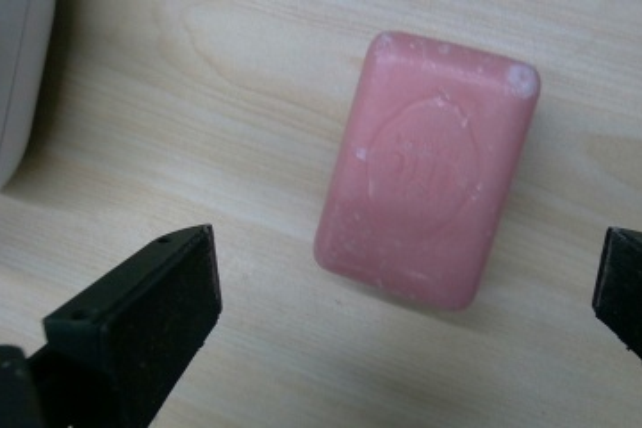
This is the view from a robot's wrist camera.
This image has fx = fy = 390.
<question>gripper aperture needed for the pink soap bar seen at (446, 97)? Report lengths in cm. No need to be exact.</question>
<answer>about 5 centimetres</answer>
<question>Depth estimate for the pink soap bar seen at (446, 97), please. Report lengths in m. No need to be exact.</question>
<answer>about 0.11 metres</answer>
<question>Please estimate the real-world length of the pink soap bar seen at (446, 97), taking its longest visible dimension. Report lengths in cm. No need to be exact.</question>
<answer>about 7 centimetres</answer>
